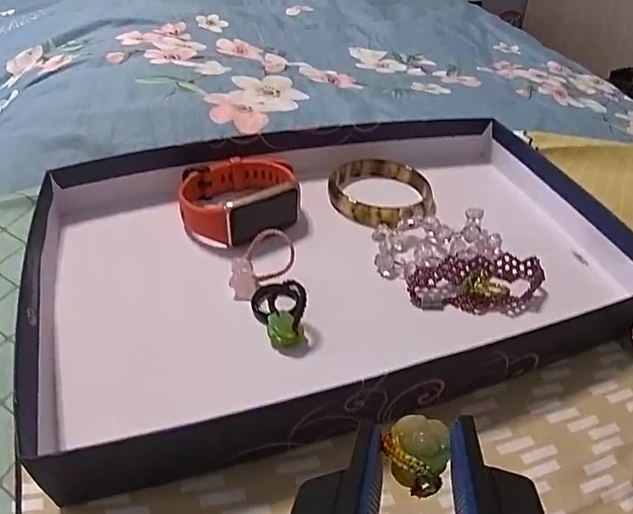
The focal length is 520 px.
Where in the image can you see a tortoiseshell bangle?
(379, 189)

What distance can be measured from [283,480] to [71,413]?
90mm

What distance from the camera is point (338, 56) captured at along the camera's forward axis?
854 mm

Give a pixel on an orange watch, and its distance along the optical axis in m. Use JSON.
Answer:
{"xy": [238, 202], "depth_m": 0.254}

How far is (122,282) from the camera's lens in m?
0.245

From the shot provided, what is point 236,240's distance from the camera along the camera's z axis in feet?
0.860

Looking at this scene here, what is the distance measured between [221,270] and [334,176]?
9.6 cm

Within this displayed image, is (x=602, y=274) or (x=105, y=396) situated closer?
(x=105, y=396)

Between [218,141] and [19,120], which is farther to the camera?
[19,120]

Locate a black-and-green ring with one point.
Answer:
(282, 316)

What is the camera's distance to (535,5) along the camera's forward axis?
232.9 centimetres

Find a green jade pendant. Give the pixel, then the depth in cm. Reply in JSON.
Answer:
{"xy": [420, 450], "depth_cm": 11.5}

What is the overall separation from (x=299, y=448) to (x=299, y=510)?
0.093m

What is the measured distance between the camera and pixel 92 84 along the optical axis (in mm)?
551

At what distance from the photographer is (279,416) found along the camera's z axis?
163mm

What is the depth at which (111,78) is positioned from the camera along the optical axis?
56.3 centimetres

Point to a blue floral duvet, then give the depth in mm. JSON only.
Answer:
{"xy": [203, 34], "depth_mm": 791}

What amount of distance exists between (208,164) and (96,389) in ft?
0.500

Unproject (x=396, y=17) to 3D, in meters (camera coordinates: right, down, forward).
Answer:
(0.163, -0.550, 1.102)

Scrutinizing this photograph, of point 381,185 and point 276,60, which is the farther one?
point 276,60

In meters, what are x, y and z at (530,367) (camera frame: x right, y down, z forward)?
(0.091, 0.047, 0.208)

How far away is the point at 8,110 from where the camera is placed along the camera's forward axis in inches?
21.32

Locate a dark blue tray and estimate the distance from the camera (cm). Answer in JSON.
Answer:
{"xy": [272, 422], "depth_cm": 16.4}
